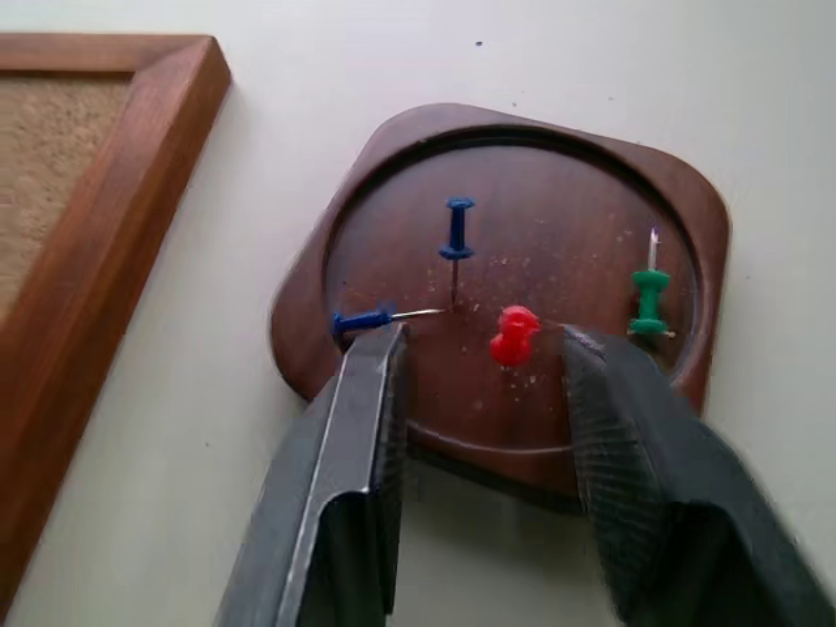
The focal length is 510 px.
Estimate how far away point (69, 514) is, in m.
0.104
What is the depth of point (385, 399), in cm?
7.1
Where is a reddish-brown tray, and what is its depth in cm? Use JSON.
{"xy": [570, 201], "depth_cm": 13.1}
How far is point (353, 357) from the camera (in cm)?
8.2
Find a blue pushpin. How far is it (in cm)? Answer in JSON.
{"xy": [457, 251], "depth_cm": 11.9}
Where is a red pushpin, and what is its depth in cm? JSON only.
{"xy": [517, 323], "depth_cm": 10.5}
